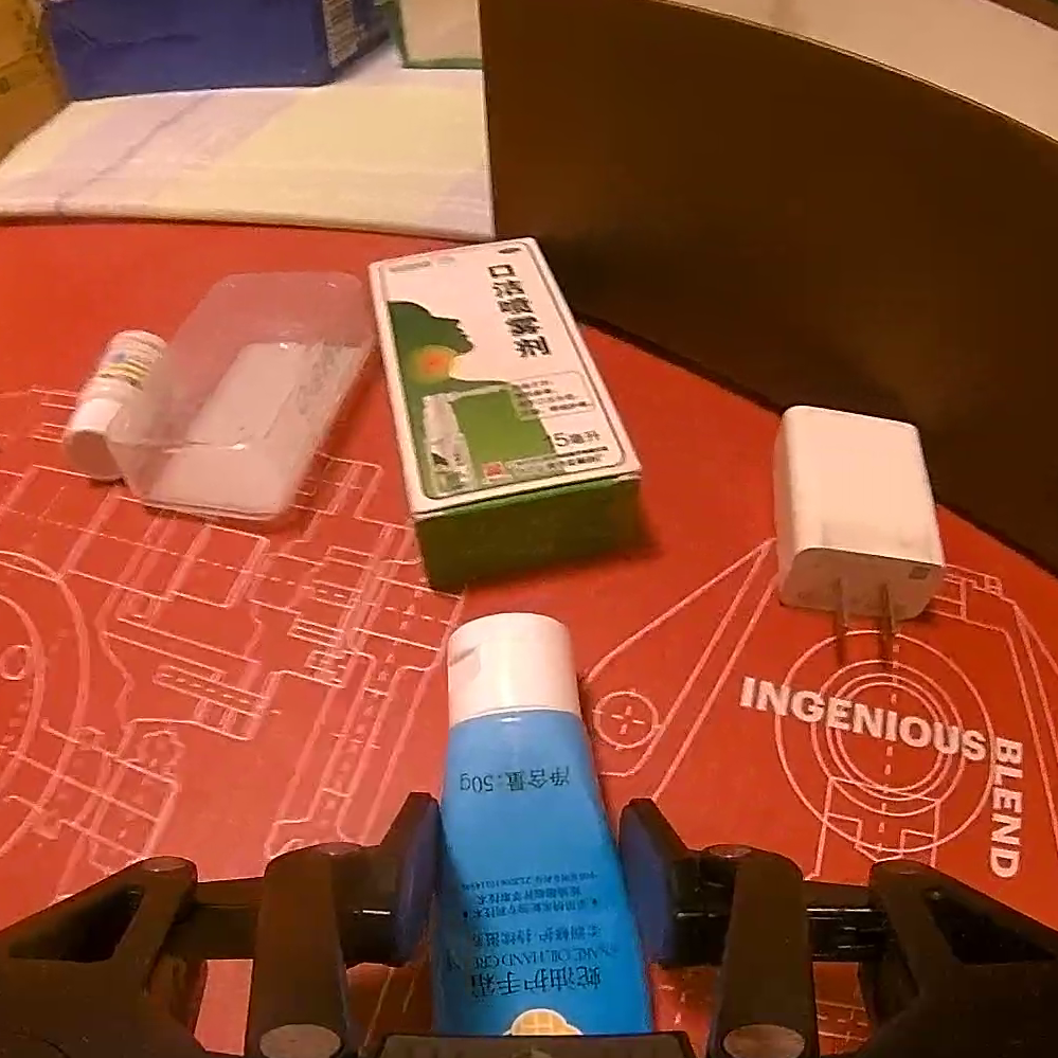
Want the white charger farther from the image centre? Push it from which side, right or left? left
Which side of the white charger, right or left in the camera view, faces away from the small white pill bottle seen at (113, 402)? right
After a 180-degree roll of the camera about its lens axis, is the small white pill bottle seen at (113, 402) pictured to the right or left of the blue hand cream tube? right
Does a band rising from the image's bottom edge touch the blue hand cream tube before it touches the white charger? yes
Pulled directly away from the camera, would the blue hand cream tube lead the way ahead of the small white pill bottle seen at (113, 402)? no
